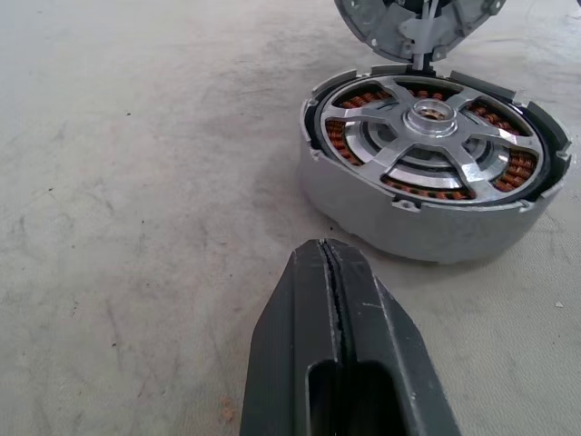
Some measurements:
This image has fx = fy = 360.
camera-to-point at (465, 139) distance:
11.9 cm
sensor-to-point at (448, 14) distance:
13.6 cm
the point at (29, 189) depth:
12.8 cm
depth of the point at (394, 232):
10.2 cm
distance between the point at (29, 189) and the point at (235, 196):
7.6 cm
the point at (235, 196) depth estimate:
12.6 cm
the point at (0, 249) z distance from camera:
10.9 cm
